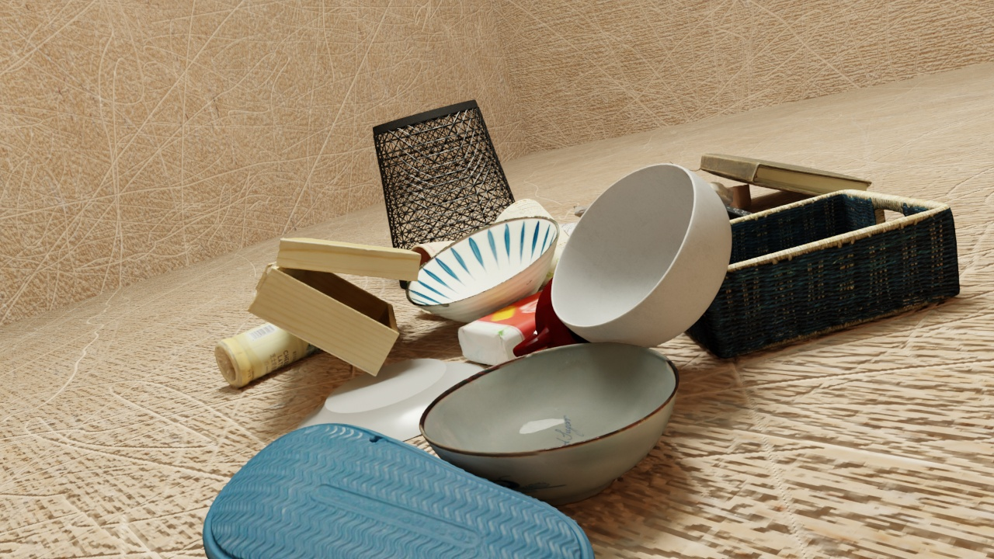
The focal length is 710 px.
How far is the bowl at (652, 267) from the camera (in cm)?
49.5
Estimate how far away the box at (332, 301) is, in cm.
72.7
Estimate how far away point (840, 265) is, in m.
0.536
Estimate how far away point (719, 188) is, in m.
0.982
